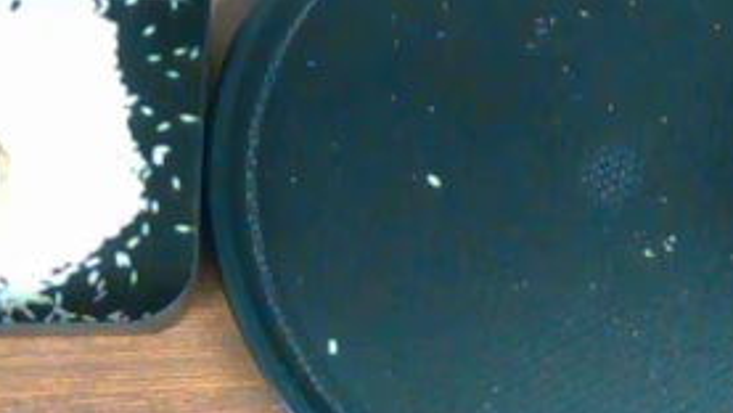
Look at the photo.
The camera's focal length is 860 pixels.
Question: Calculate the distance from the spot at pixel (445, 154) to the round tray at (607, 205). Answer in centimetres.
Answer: 7.7 cm

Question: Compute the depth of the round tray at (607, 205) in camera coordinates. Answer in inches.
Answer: 15.3 in

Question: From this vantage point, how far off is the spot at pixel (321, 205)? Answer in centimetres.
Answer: 38.1 cm

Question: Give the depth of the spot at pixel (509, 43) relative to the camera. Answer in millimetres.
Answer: 421 mm

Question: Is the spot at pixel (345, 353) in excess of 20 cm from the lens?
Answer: yes

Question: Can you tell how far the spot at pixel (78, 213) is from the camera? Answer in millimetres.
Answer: 372 mm

